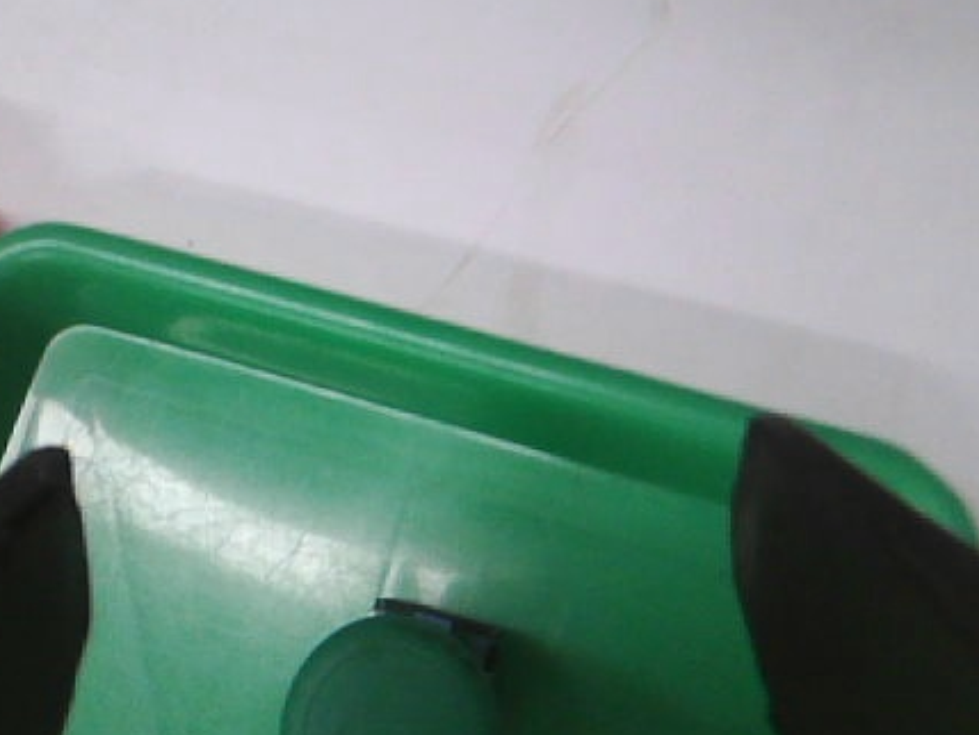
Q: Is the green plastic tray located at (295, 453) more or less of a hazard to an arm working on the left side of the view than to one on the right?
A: more
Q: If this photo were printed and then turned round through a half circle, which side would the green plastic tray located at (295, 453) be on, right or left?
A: right
